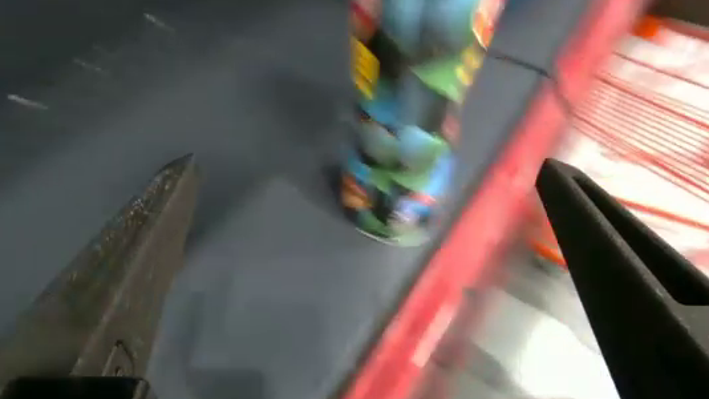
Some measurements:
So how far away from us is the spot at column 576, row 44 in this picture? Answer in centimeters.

41.0 centimeters

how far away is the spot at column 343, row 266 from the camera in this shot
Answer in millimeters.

250 millimeters

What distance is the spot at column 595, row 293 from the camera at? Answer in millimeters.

98 millimeters

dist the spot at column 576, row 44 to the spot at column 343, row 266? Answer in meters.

0.324 meters

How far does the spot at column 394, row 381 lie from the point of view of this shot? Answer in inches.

8.6 inches

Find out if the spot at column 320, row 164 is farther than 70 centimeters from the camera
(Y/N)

N

